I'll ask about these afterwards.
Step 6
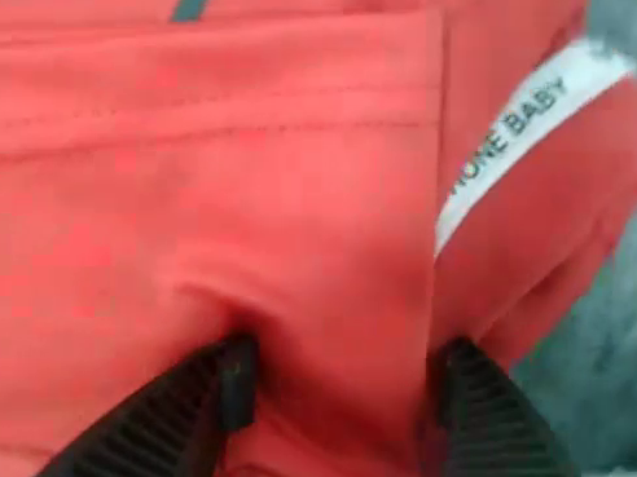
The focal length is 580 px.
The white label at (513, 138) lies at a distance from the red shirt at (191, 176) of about 63 mm.
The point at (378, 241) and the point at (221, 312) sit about 35 mm from each other.
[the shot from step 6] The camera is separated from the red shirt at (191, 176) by 113 mm.
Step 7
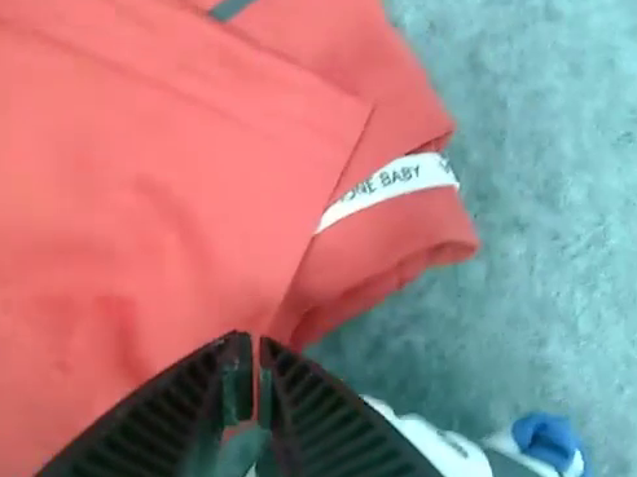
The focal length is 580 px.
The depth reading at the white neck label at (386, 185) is 171 mm.
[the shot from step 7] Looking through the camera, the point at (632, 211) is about 223 mm away.
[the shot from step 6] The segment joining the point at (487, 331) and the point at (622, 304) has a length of 37 mm.
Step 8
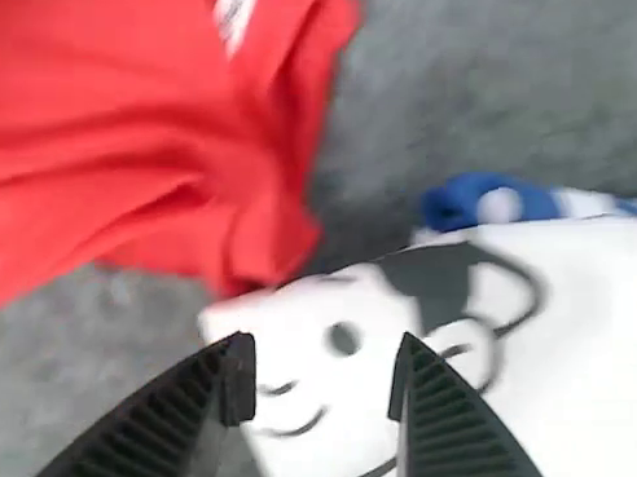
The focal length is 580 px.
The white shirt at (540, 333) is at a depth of 152 mm.
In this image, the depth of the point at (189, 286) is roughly 208 mm.
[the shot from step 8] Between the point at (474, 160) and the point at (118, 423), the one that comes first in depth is the point at (118, 423).
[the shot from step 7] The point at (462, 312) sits 208 mm from the camera.
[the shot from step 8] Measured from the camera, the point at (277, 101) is 190 mm away.
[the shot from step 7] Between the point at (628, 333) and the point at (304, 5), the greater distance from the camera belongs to the point at (628, 333).
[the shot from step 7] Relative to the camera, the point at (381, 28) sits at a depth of 168 mm.
